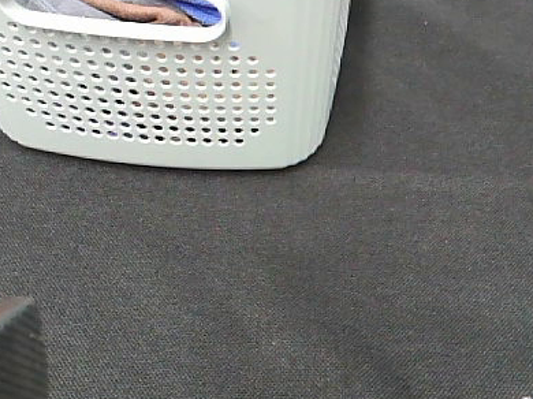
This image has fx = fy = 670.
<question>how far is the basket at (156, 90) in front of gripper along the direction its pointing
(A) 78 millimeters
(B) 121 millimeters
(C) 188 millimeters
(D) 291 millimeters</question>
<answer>D</answer>
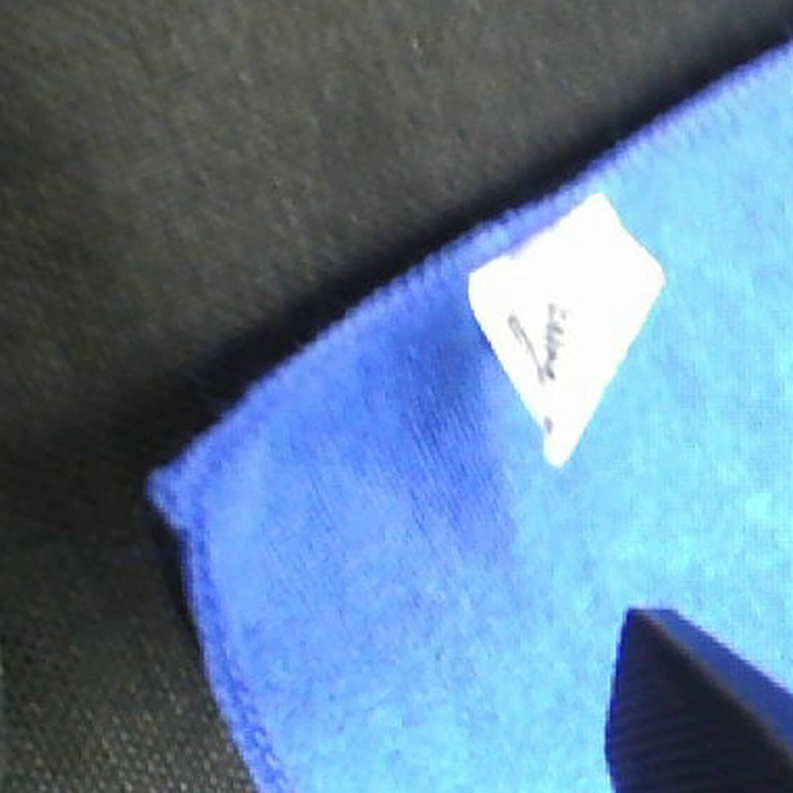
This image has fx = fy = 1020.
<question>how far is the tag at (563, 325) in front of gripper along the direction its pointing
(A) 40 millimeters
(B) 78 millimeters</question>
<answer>A</answer>
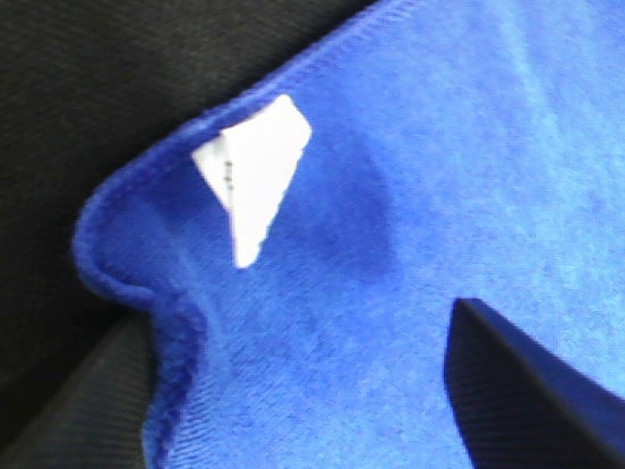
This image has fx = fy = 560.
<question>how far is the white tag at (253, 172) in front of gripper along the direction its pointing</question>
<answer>15 millimeters</answer>
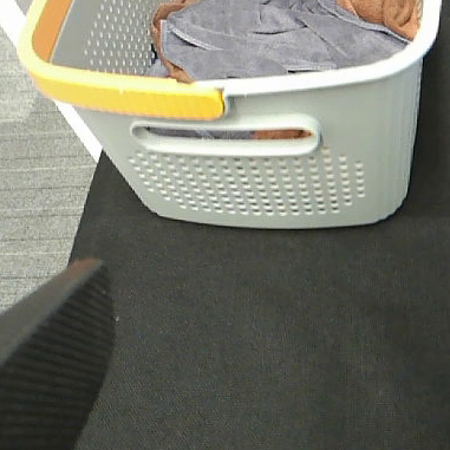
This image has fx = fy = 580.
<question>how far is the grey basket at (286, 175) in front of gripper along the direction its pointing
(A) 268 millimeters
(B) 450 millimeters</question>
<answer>A</answer>
